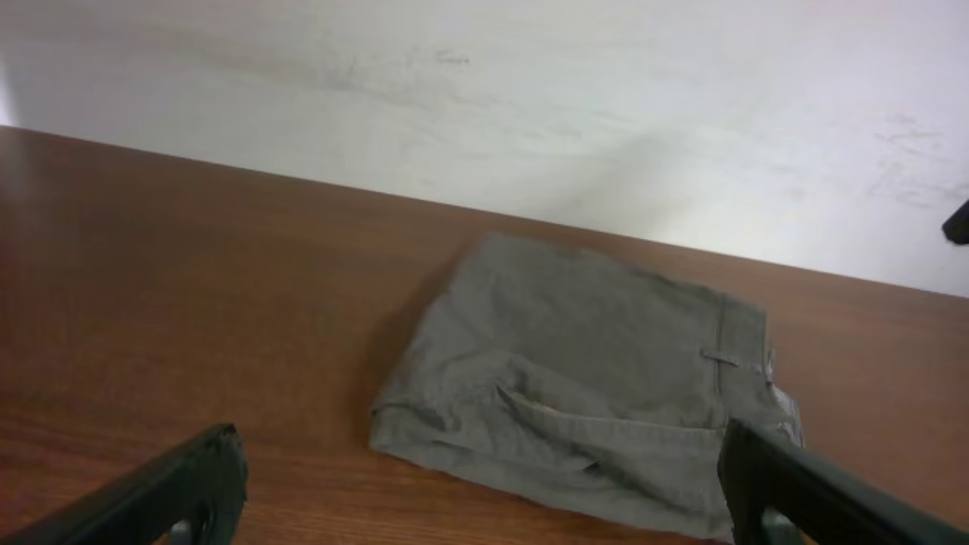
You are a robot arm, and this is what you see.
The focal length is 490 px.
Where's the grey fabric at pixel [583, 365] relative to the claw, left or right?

right

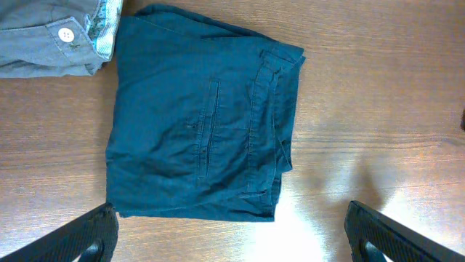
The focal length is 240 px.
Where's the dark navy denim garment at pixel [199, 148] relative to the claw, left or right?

left

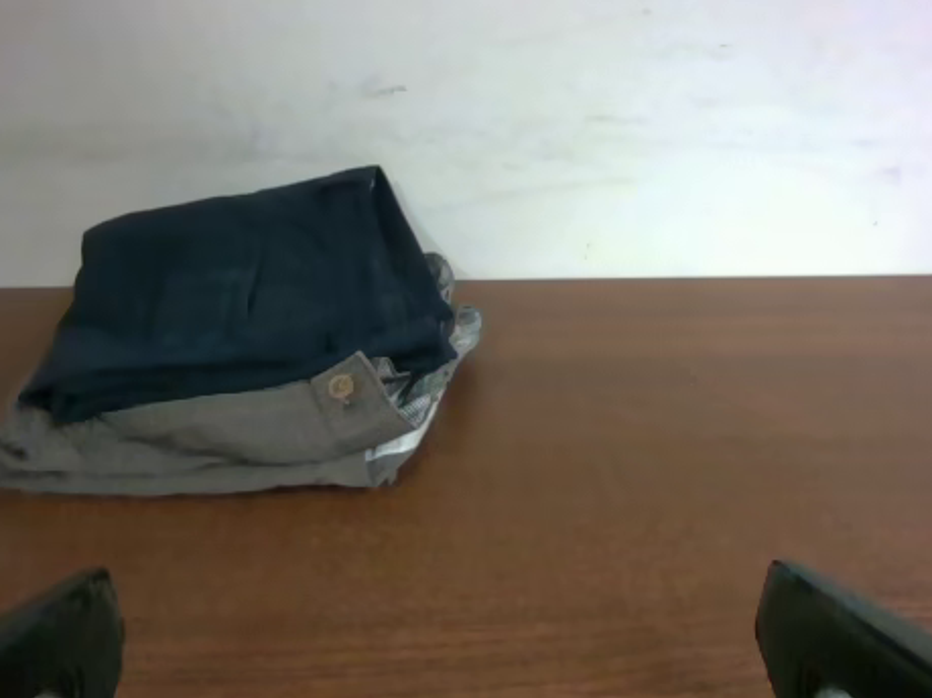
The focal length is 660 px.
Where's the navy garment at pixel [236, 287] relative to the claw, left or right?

left

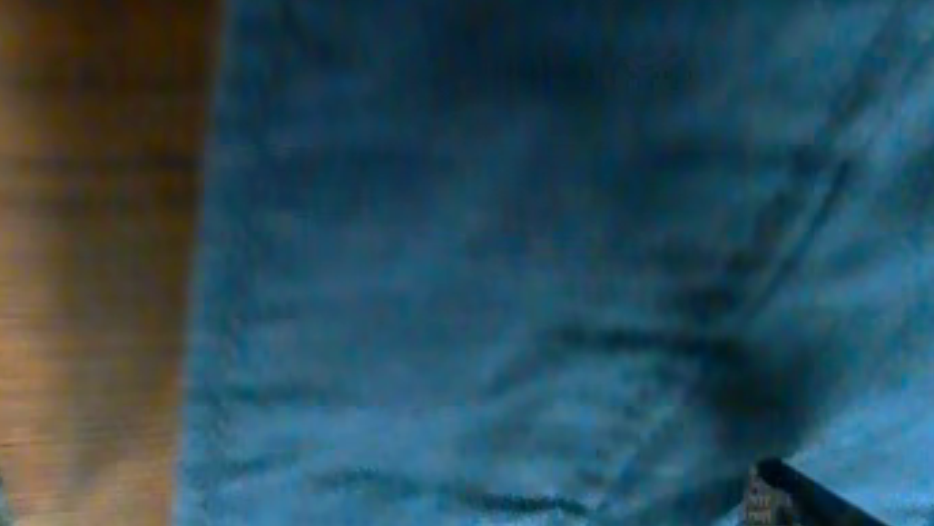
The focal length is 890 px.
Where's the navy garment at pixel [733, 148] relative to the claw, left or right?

right

